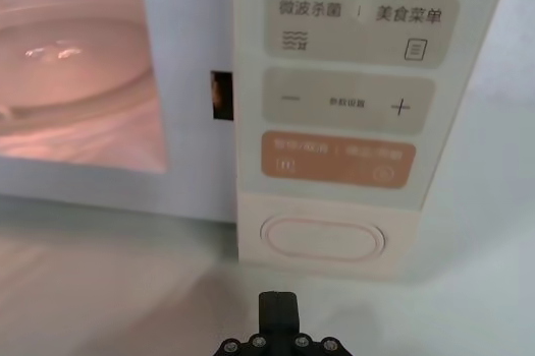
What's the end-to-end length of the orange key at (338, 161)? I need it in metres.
Somewhere around 0.058 m.
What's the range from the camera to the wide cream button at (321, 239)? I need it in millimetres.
The depth is 186 mm.
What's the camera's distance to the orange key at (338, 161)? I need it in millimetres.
Roughly 157 mm.
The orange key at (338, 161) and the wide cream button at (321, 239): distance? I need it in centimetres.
Roughly 4.6 cm.
